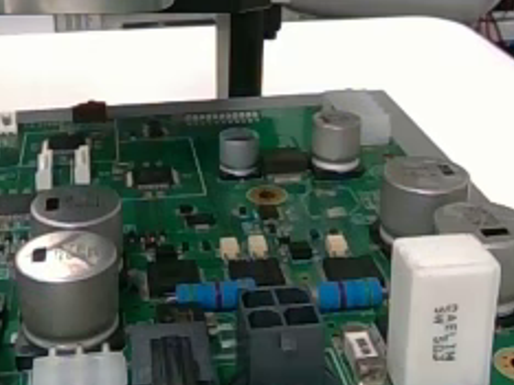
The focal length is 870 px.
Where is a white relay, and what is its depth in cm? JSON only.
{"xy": [444, 289], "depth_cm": 13.0}
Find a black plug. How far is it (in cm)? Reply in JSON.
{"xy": [176, 381], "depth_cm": 12.2}
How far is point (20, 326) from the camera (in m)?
0.157
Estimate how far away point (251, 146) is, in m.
0.220
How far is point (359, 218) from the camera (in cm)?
19.4
